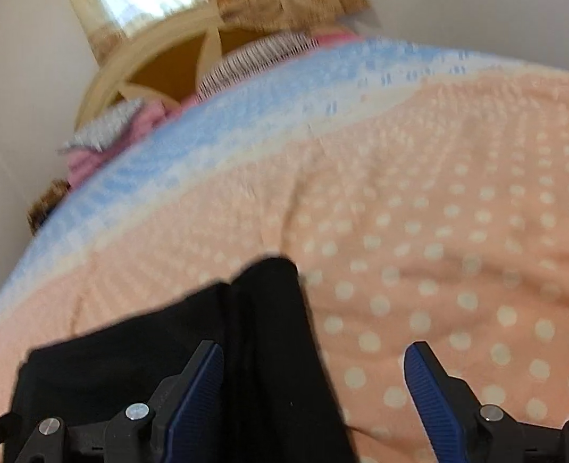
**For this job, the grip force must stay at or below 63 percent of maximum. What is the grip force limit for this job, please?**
The grip force limit is 63 percent of maximum.

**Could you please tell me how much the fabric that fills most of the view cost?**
Sorry, I can't tell.

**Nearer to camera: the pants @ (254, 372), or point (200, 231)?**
The pants @ (254, 372).

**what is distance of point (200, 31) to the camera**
151.3 cm.

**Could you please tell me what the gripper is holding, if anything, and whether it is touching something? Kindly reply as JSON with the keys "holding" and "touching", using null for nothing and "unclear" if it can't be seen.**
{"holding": null, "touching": "unclear"}

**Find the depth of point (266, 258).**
19.7 cm.

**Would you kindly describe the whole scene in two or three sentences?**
A bed is covered with a peach sheet with pale dots, which turns light blue towards the far edge. A dark piece of fabric, which looks like folded clothing, lies on it near the black gripper fingers. Behind it are a wooden headboard with a curved shape and what look like pillows.

